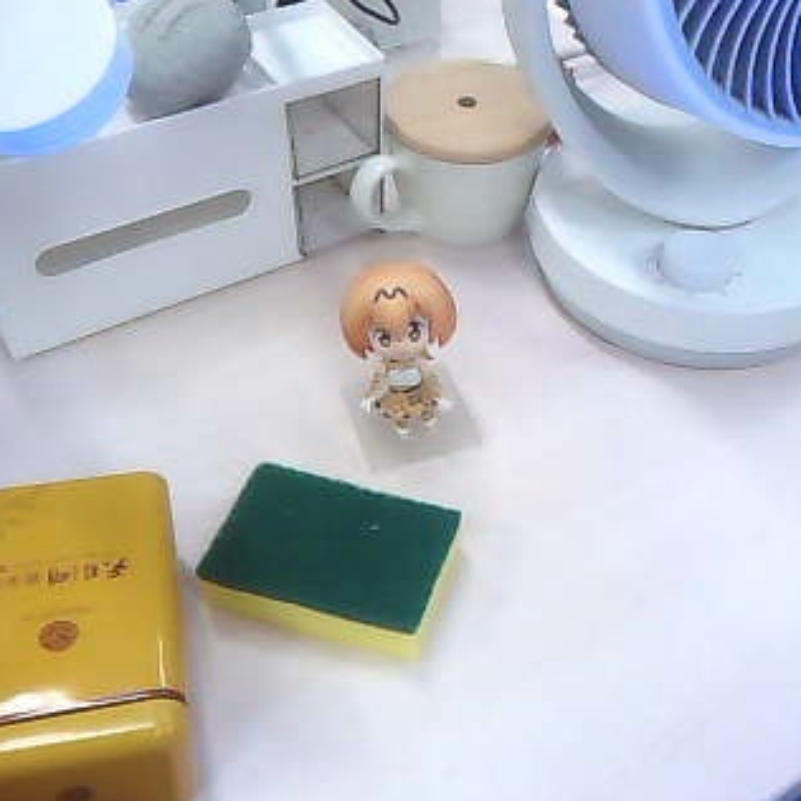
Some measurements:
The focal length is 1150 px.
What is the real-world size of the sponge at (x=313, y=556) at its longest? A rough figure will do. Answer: 0.11m
